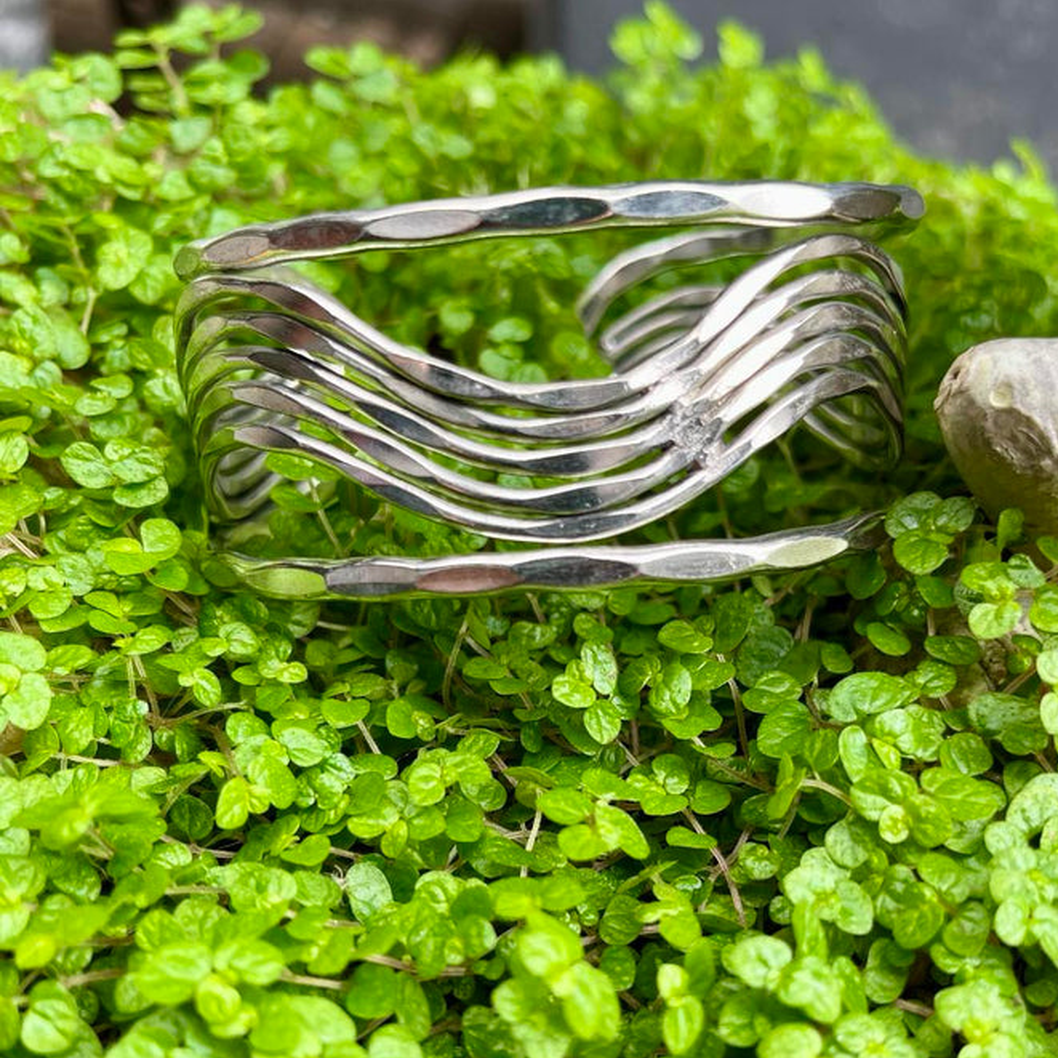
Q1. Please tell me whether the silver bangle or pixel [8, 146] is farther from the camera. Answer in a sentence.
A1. Comparing the silver bangle with pixel [8, 146], the object at greater depth is pixel [8, 146].

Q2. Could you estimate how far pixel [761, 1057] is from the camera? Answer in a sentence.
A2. The range from the camera to pixel [761, 1057] is 0.155 meters.

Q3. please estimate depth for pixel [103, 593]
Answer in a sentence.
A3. Along the camera's viewing axis, pixel [103, 593] is 0.182 meters out.

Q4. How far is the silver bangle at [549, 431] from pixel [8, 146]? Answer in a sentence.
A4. The distance from the silver bangle at [549, 431] to pixel [8, 146] is 0.074 meters.

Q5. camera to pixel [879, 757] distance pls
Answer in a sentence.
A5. The z-distance from the camera to pixel [879, 757] is 0.171 meters.

